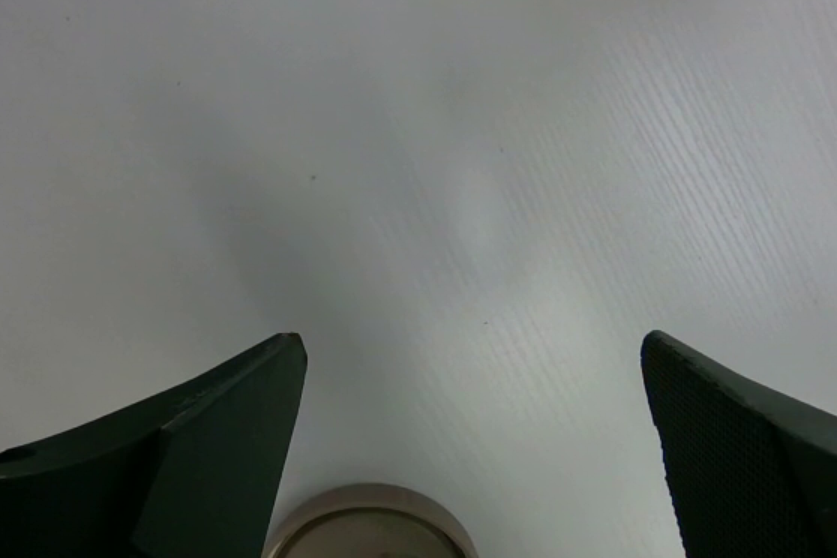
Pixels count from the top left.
[request] Side of the brown lid seen at x=371, y=557 with respect to the end effector: left or right?
[reply] left
